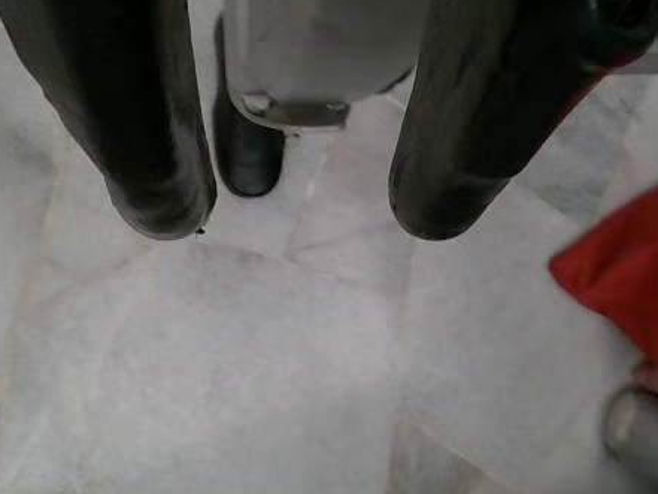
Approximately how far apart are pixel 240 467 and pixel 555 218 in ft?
1.46

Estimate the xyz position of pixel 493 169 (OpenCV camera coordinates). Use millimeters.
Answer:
(21, -10, 77)

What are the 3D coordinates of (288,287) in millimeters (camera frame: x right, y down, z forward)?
(-43, 43, 625)

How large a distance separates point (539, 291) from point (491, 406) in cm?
14.1

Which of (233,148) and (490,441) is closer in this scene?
(233,148)

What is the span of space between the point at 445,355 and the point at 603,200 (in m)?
0.26

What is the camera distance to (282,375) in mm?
627

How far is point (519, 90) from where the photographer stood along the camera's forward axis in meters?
0.06

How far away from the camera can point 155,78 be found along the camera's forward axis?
6.1 cm

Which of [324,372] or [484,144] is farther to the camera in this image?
[324,372]

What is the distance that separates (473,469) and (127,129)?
69.1cm

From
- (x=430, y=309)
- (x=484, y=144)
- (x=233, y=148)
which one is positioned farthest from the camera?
(x=430, y=309)

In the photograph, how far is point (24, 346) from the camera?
0.57m

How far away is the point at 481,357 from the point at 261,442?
26.0 centimetres

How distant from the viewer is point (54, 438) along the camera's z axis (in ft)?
1.91

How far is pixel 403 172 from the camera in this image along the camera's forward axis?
97 millimetres

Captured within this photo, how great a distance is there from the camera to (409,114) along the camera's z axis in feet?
0.30

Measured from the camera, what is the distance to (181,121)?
7.0 centimetres

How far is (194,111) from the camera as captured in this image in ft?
0.26

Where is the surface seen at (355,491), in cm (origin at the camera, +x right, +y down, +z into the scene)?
(2.9, 26.9, 64.6)

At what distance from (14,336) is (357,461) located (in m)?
0.38

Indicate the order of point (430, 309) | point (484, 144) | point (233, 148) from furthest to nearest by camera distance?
point (430, 309)
point (233, 148)
point (484, 144)

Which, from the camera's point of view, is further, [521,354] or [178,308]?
[521,354]
